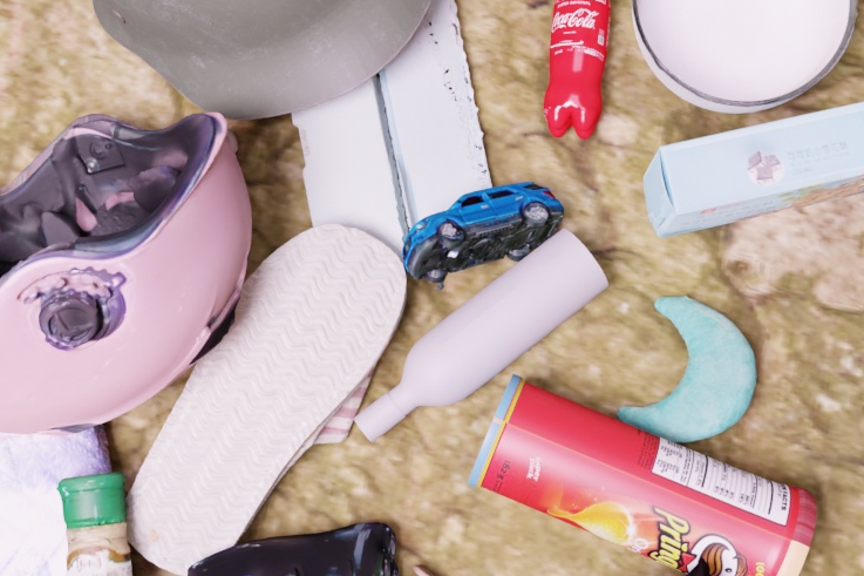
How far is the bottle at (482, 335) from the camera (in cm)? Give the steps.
Endpoints: (360, 431), (590, 252)
Actual size ≈ 20.2 cm
Apparent size = sqrt((590 - 360)^2 + (431 - 252)^2) = 291 px
Focal length ≈ 1080 px
Distance = focal length * actual size / apparent size = 1080 * 20.2 / 291 = 75.0 cm
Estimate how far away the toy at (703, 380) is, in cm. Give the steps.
Endpoints: (715, 310), (670, 441)
Actual size ≈ 9.7 cm
Apparent size = sqrt((715 - 670)^2 + (441 - 310)^2) = 139 px
Distance = focal length * actual size / apparent size = 1080 * 9.7 / 139 = 75.4 cm
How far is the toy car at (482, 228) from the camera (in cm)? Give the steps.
Endpoints: (402, 255), (562, 205)
Actual size ≈ 11.5 cm
Apparent size = sqrt((562 - 402)^2 + (255 - 205)^2) = 168 px
Distance = focal length * actual size / apparent size = 1080 * 11.5 / 168 = 73.9 cm
